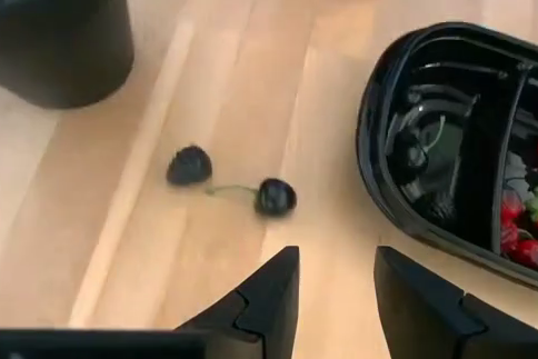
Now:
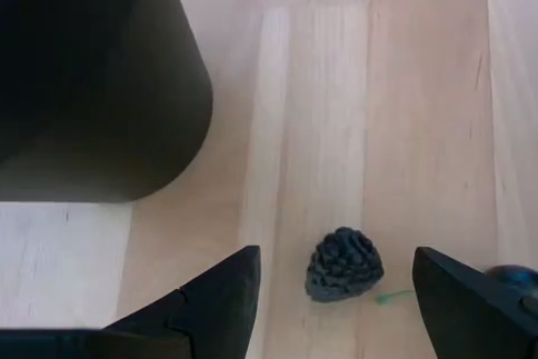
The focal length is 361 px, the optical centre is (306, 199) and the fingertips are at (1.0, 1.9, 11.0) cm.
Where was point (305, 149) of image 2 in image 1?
[184, 105]
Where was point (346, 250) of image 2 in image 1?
[194, 159]
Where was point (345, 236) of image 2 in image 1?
[194, 149]
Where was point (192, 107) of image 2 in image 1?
[121, 60]
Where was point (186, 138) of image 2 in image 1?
[111, 77]
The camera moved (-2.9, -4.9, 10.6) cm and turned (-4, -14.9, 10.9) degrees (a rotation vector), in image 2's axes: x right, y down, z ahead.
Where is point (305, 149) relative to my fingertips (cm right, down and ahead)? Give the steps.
Match in image 1: (184, 105)
Lens distortion: small
Without the rotation = (184, 105) rotated by (4, 14.9, -10.9) degrees = (263, 99)
Parallax in y = 99 − 149 = -50 px
Pixels from centre = 99 − 199 = -100 px
Depth = (focal length × move down − pixels from centre × move ahead) ÷ parallax = (361 × (-4.9) − (-100) × 10.6) ÷ (-50) = (-1768.9 − (-1060)) ÷ (-50) = -708.9 ÷ (-50) = 14.2 cm
Right of the camera = (x − centre x) × depth ÷ focal length = (305 − 306) × 14.2 ÷ 361 = 0.0 cm
Down from the camera = (y − centre y) × depth ÷ focal length = (149 − 199) × 14.2 ÷ 361 = -2.0 cm
Offset = (right, down, depth) − fingertips = (0.0, -2.0, 14.2) − (1.0, 1.9, 11.0) = (-1.0, -3.9, 3.2) cm
Would closing now pinch that exact spot? no
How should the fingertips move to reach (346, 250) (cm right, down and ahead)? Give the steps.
Match in image 1: (194, 159)
Lens distortion: small
Without the rotation = (194, 159) rotated by (4, 14.9, -10.9) degrees = (283, 148)
Parallax in y = 148 − 250 = -102 px
Pixels from centre = 148 − 199 = -51 px
Depth = (focal length × move down − pixels from centre × move ahead) ÷ parallax = (361 × (-4.9) − (-51) × 10.6) ÷ (-102) = (-1768.9 − (-540.6)) ÷ (-102) = -1228.3 ÷ (-102) = 12.0 cm
Right of the camera = (x − centre x) × depth ÷ focal length = (346 − 306) × 12.0 ÷ 361 = 1.3 cm
Down from the camera = (y − centre y) × depth ÷ focal length = (250 − 199) × 12.0 ÷ 361 = 1.7 cm
Offset = (right, down, depth) − fingertips = (1.3, 1.7, 12.0) − (1.0, 1.9, 11.0) = (0.3, -0.2, 1.0) cm
Would closing now pinch that exact spot? maybe
